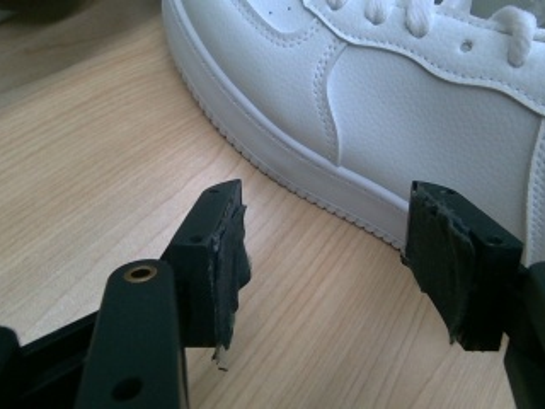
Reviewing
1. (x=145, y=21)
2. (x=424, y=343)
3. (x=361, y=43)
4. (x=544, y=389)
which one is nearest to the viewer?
(x=544, y=389)

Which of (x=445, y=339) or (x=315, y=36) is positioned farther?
(x=445, y=339)

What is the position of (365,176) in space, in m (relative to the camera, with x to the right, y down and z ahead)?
(0.038, -0.011, 0.148)

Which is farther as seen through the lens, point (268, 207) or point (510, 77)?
point (268, 207)

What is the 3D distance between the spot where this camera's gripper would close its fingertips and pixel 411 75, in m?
0.060

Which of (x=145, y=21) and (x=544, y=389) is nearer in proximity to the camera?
(x=544, y=389)

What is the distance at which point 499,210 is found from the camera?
0.124 metres

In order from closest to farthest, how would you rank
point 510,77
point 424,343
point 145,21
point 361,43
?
point 510,77, point 361,43, point 424,343, point 145,21

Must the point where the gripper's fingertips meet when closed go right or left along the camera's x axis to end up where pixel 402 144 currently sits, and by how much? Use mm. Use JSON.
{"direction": "right", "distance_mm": 33}

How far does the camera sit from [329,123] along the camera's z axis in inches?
5.60

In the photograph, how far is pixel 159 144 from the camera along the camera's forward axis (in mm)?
171

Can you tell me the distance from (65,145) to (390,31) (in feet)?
0.455

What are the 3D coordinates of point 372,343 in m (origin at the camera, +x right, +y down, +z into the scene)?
(0.042, 0.058, 0.153)

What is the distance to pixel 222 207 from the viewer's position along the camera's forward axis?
90 millimetres

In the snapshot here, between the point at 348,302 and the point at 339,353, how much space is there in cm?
2.1

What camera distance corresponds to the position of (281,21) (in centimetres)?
14.3

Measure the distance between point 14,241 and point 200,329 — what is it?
0.104 meters

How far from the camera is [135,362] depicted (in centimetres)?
5.2

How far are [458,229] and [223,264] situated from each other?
0.053 meters

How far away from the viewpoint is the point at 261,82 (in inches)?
5.87

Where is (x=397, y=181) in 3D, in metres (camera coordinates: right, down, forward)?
(0.049, -0.009, 0.142)

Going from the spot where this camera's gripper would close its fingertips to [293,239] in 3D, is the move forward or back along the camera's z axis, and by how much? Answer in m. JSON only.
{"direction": "forward", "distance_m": 0.055}

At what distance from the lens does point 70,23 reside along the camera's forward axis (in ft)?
0.617

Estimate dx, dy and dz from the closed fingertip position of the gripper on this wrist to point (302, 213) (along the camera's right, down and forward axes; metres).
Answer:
(-0.001, 0.002, 0.061)

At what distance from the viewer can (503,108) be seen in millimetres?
113

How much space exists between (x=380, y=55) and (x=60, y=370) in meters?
0.129
